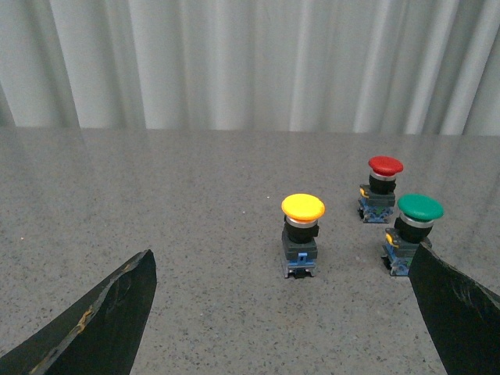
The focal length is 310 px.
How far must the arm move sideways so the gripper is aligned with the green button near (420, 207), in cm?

14.5 cm to the right

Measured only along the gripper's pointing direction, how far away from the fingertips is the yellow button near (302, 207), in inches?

6.2 in

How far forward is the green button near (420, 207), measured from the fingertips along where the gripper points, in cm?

15.7 cm

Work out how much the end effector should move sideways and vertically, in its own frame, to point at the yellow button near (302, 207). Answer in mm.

39 mm to the right and 82 mm down

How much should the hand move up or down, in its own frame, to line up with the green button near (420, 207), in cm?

8.2 cm down

